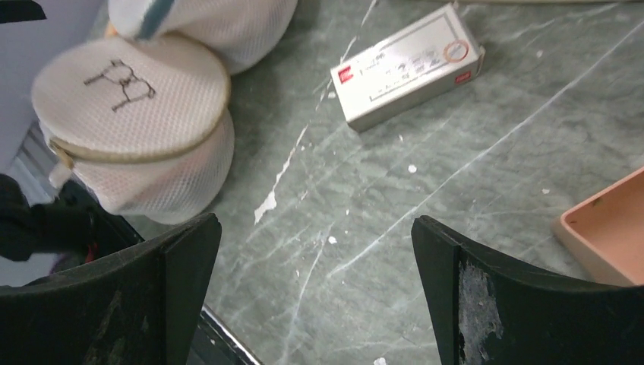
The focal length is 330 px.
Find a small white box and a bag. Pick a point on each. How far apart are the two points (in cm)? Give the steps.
Small white box: pixel (425, 60), depth ≈ 25.8 cm
Bag: pixel (131, 98), depth ≈ 28.1 cm
Gap across the image ≈ 24.7 cm
Depth gap = 28.1 - 25.8 = 2.3 cm
Distance = sqrt(gap across the image^2 + depth gap^2) = sqrt(24.7^2 + 2.3^2) = 24.8 cm
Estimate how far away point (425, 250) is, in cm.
12.8
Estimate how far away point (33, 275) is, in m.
0.49
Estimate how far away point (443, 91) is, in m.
0.28
